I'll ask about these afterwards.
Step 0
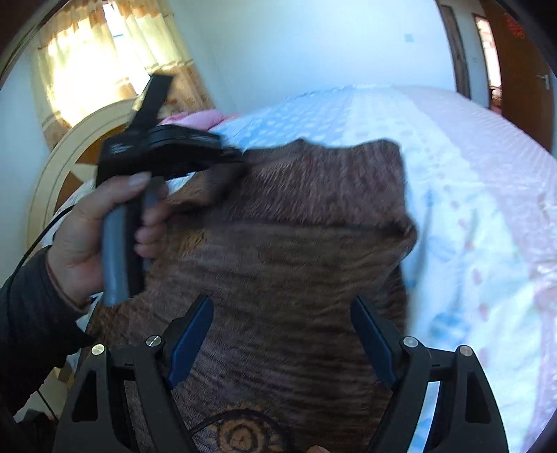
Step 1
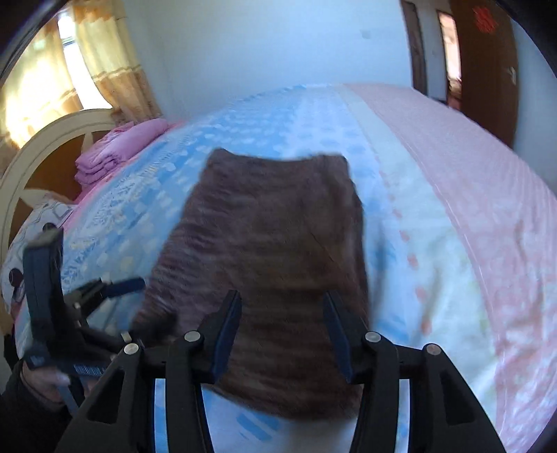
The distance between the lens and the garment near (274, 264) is 178 millimeters.
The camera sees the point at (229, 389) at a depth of 119 millimeters.
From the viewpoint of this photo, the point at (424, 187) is 221 millimeters away.
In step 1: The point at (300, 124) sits 449 millimeters from the camera.
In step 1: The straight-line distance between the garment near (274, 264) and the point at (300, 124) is 399 millimeters.
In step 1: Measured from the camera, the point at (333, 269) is 160 millimeters away.
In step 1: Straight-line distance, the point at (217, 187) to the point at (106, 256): 257 millimeters.
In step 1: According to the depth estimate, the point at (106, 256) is 291 millimeters from the camera.
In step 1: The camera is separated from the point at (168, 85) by 1621 millimeters.
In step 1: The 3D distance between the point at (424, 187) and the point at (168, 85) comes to 2546 millimeters.
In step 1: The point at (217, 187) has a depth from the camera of 254 millimeters.
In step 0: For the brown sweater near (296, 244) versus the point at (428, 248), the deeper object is the brown sweater near (296, 244).
